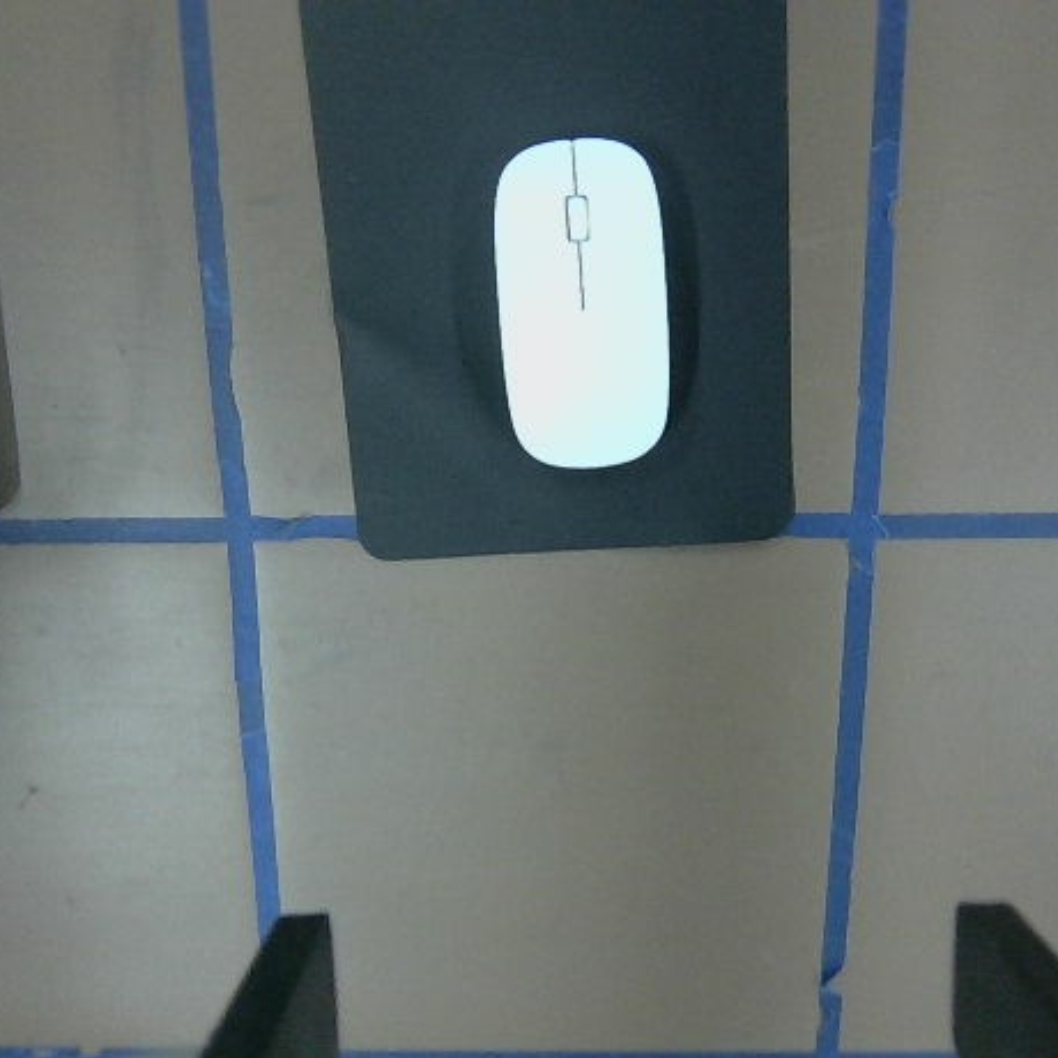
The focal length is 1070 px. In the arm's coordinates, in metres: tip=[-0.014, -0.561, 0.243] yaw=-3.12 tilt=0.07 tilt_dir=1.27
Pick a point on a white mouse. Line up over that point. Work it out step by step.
White mouse: pixel (578, 217)
Where the gripper would land: (605, 584)
Offset right in the image ≈ -0.007 m
Offset up in the image ≈ 0.133 m
Image right, in the arm's axes = (cos(yaw), sin(yaw)) = (cos(-3.12), sin(-3.12)) = (-1.000, -0.022)
Image up, in the arm's axes = (-sin(yaw), cos(yaw)) = (0.022, -1.000)
Move = offset right · image right + offset up · image up = -0.007 · (-1.000, -0.022) + 0.133 · (0.022, -1.000) = (0.010, -0.133) m
Target = tip + move = (-0.014, -0.561) + (0.010, -0.133) = (-0.004, -0.694) m
Length of the move = √(0.010² + (-0.133)²) = 0.133 m
Already lined up (within 0.02 m)? 0.133 ≥ 0.02, so no
